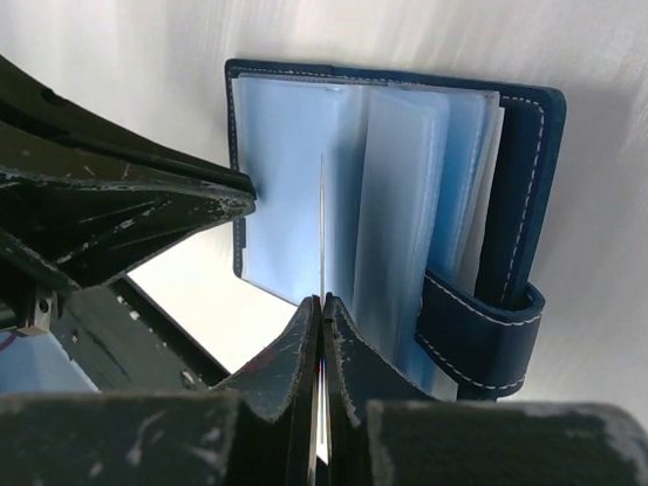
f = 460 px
Measured from the camera, the closer of the point at [127, 324] and the point at [638, 380] is the point at [638, 380].
The camera sees the point at [602, 306] at a depth of 13 cm.
Comparing how far the point at [391, 0] and the point at [209, 214] are from the camera, the farther is the point at [209, 214].
Measured from the camera, the point at [484, 182] is 12 cm away.
The real-world distance between the point at [484, 182] and the point at [391, 0] is approximately 7 cm.
The range from the camera to the point at [336, 110] is 16 cm.
